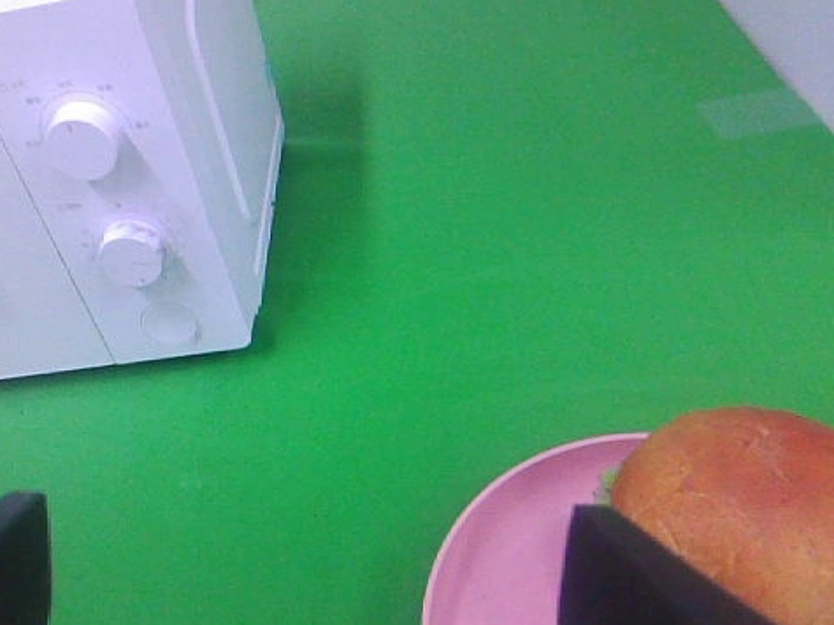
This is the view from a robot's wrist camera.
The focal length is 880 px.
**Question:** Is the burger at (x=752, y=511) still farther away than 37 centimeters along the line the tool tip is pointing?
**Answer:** No.

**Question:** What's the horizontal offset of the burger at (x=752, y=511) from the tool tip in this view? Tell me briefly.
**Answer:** Best guess: 15.4 centimeters right.

